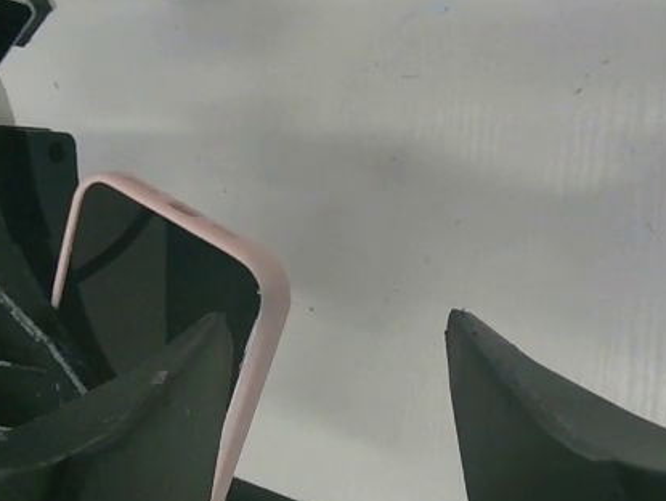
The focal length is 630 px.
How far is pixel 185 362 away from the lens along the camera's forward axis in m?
0.109

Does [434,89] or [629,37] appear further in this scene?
[434,89]

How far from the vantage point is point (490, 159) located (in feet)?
1.012

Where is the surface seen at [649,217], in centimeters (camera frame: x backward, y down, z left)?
(-27.4, -1.5, -14.0)

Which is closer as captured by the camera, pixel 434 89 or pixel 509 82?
pixel 509 82

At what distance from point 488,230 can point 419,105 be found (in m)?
0.074

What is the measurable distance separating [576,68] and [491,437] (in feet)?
0.744

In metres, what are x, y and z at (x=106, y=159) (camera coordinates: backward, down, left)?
(-0.460, -0.066, 0.166)

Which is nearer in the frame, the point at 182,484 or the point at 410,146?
the point at 182,484

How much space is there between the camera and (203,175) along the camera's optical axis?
1.348 feet

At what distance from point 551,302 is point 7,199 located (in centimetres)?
23.9

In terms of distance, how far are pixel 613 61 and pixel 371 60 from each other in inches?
4.80

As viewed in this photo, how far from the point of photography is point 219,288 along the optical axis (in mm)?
170

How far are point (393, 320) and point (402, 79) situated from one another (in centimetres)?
13.1

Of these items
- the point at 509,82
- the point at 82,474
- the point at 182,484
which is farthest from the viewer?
the point at 509,82

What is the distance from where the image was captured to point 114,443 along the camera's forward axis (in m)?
0.076

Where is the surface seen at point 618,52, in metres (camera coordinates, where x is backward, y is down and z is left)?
(-0.271, -0.087, -0.125)

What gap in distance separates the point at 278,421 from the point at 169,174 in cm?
18.1

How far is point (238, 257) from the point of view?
0.538ft

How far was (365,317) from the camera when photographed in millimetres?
361

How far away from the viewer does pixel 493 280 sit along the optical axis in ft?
1.039

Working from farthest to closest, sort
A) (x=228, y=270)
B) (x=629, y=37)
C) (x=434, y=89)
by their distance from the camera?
1. (x=434, y=89)
2. (x=629, y=37)
3. (x=228, y=270)

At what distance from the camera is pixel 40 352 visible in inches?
7.91
